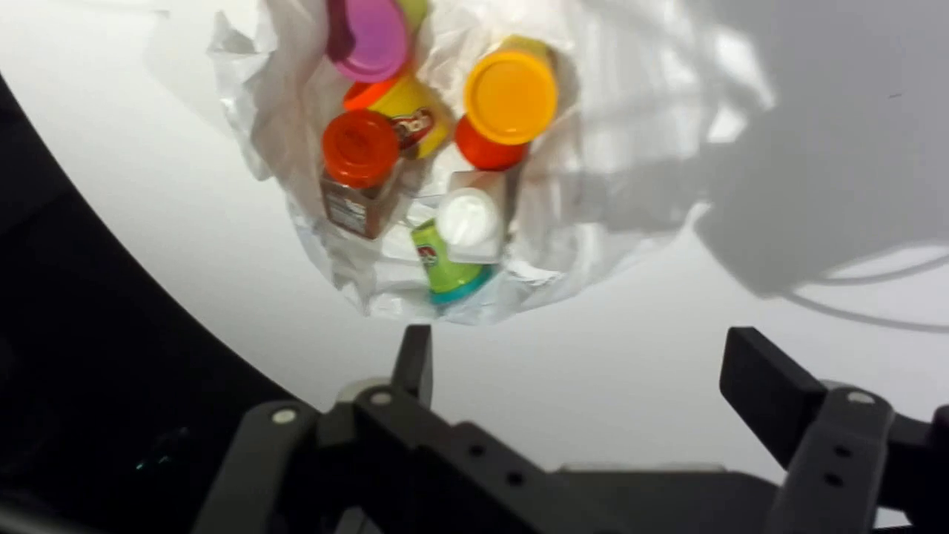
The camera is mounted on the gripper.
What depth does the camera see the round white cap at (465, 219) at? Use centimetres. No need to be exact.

33

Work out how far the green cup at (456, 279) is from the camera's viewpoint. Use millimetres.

385

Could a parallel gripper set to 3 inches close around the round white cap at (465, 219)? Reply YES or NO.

YES

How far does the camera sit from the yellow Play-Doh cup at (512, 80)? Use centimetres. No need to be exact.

29

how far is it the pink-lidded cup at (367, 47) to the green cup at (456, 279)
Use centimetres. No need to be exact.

16

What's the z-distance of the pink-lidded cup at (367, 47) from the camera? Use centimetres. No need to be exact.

29

